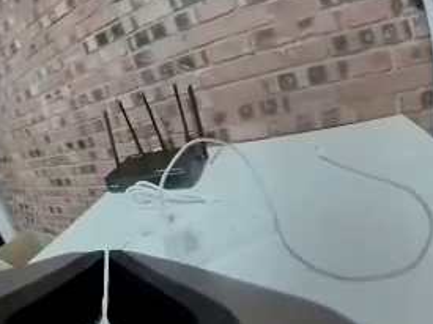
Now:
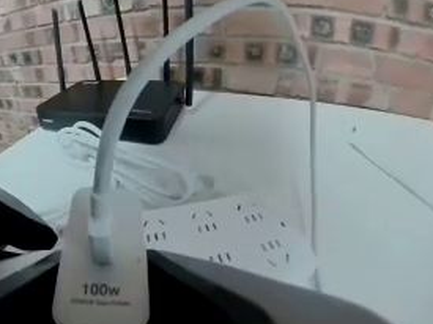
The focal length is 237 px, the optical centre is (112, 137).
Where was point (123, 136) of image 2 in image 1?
[165, 186]
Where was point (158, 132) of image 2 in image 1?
[187, 181]
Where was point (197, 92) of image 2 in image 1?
[210, 148]
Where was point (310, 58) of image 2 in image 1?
[285, 105]
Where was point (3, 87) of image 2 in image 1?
[62, 168]
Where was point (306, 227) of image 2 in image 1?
[281, 211]
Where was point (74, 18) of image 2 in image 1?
[115, 111]
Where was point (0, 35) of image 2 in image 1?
[57, 129]
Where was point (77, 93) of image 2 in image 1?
[129, 164]
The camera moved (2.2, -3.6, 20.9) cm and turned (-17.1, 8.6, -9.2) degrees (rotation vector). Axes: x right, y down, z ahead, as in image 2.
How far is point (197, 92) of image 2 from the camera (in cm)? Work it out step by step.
In image 1: (210, 148)
Lens distortion: too large to triangulate
Estimated depth ≈ 50.2 cm
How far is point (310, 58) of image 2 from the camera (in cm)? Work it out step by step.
In image 1: (285, 105)
Lens distortion: too large to triangulate
Estimated depth ≈ 36.1 cm
